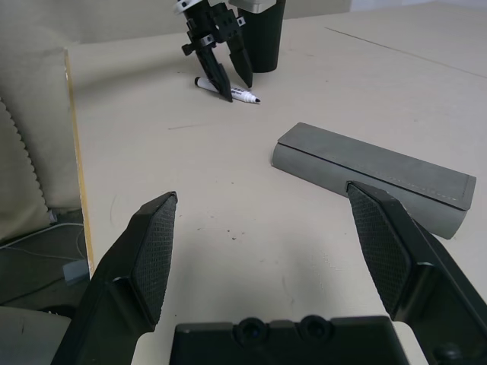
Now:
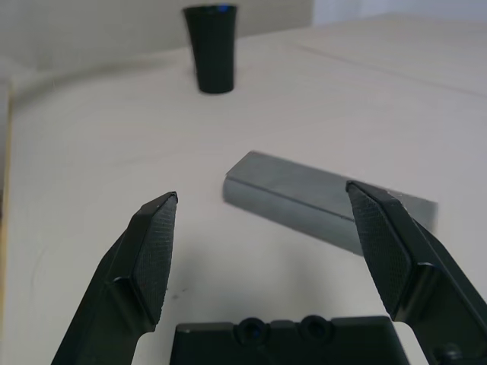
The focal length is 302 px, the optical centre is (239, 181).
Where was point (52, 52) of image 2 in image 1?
[97, 25]
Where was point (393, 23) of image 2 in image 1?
[439, 13]
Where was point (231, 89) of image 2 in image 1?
[274, 68]
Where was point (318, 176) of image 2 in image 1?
[364, 147]
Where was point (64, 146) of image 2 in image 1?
[121, 109]
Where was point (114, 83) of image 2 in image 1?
[162, 55]
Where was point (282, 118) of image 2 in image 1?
[325, 97]
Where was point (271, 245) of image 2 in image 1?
[316, 206]
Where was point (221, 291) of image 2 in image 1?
[271, 240]
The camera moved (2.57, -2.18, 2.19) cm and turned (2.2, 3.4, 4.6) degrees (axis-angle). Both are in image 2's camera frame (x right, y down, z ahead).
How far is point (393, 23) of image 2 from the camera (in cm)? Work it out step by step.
In image 1: (439, 13)
Lens distortion: small
Corrected for the turn = (439, 13) rotated by (-2.2, -3.4, -4.6) degrees = (398, 19)
Shift in x = 398 - 393 = 5 px, too small to triangulate
Depth by eye ~ 86.6 cm
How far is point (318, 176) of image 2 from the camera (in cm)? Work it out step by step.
In image 1: (364, 147)
Lens distortion: small
Corrected for the turn = (364, 147) rotated by (-2.2, -3.4, -4.6) degrees = (340, 150)
Shift in y = 150 - 176 = -26 px
Pixels from centre = 150 - 181 = -31 px
Depth = (focal length * move down - pixels from centre * move ahead) / shift = (302 * (-2.18) - (-31) * 2.19) / (-26) = (-658.36 - (-67.89)) / (-26) = -590.47 / (-26) = 22.7 cm
